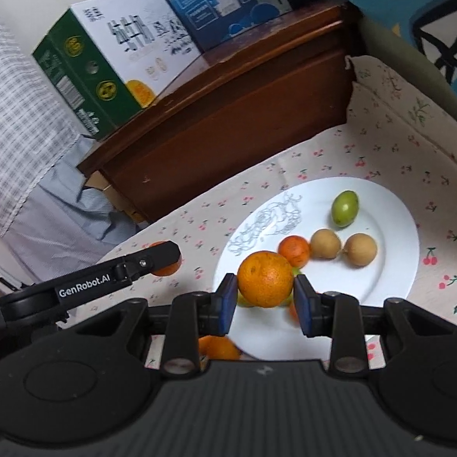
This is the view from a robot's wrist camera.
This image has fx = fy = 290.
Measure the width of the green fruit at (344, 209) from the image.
2.6 cm
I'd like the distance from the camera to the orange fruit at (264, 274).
14.3 cm
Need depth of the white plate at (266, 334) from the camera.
23.4 cm
